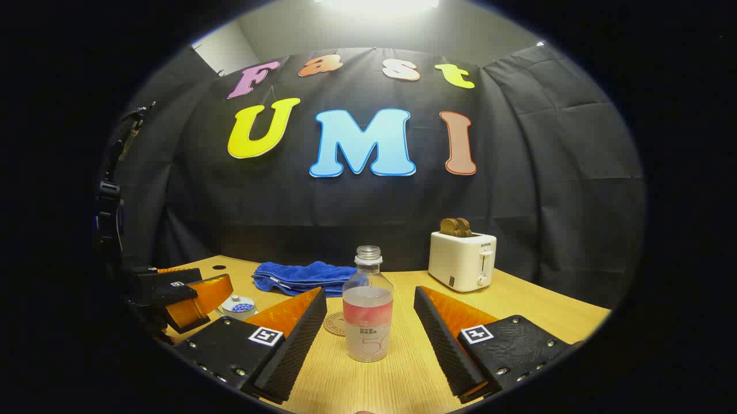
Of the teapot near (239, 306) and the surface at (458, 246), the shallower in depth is the teapot near (239, 306).
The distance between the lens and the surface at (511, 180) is 612 millimeters.
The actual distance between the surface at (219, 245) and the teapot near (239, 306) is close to 632 millimeters.
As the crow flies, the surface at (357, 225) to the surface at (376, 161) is 253 millimeters.
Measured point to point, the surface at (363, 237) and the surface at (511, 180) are 672 millimeters apart.
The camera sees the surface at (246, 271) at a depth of 518 millimeters.
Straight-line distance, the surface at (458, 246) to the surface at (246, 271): 676 millimeters.
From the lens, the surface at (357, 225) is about 610 millimeters away.
